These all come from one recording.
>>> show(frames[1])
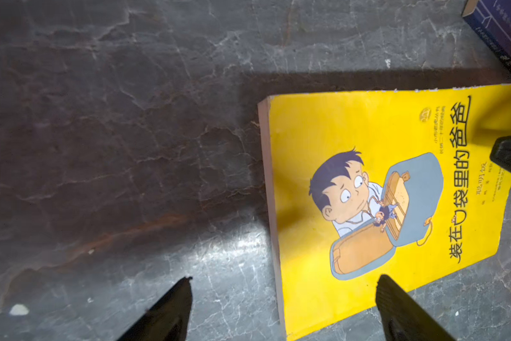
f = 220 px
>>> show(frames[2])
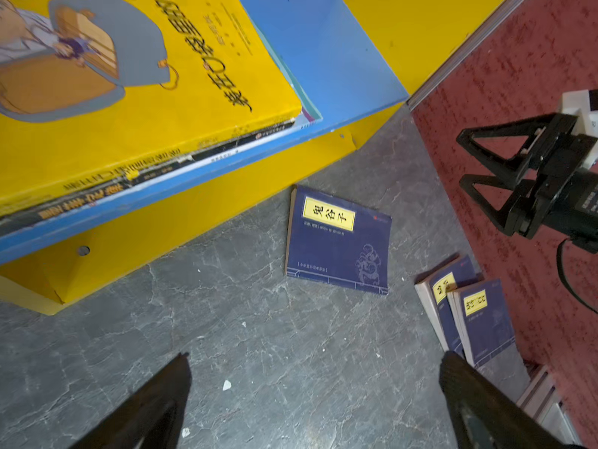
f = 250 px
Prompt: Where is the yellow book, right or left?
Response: left

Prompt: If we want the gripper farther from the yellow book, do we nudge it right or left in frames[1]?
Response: left

